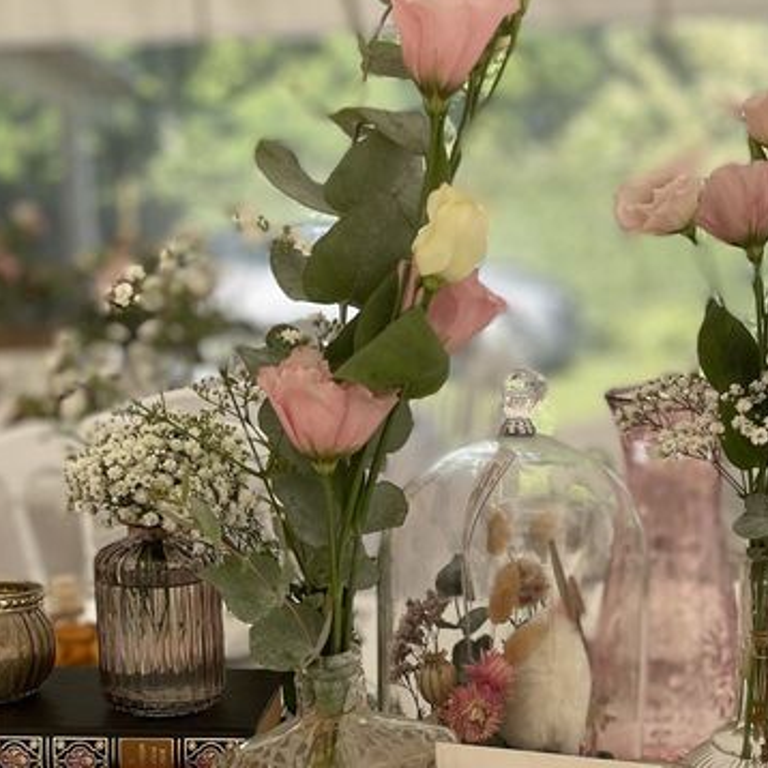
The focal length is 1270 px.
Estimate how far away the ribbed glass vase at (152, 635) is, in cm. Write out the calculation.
Edges: (156, 529), (156, 718)
True size ≈ 12.9 cm
Apparent size = 718 − 529 = 189 px
Depth = focal length × true size / apparent size = 1270 × 12.9 / 189 = 86.7 cm
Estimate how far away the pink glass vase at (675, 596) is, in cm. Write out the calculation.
Edges: (637, 385), (677, 761)
True size ≈ 33.2 cm
Apparent size = √((677 − 637)² + (761 − 385)²) = 378 px
Depth = focal length × true size / apparent size = 1270 × 33.2 / 378 = 111.5 cm
